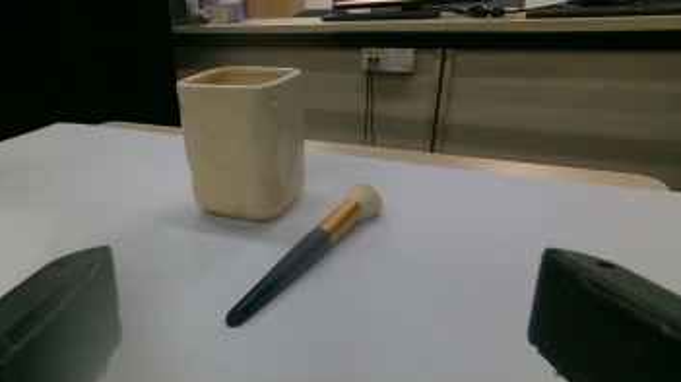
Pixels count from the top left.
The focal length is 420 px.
In the camera's view, which way would the large makeup brush at [361, 208] need to slide to line up with the cup at [241, 101]: left or right?
A) right B) left
B
If this photo were rotated 90 degrees clockwise, would the large makeup brush at [361, 208] be above or below the cup at [241, 101]?
A) above B) below
B
In top-left-origin pixel coordinates, would checking whether the y of the cup at [241, 101] is below the y of the large makeup brush at [361, 208] numerically return true?
A) yes B) no
A
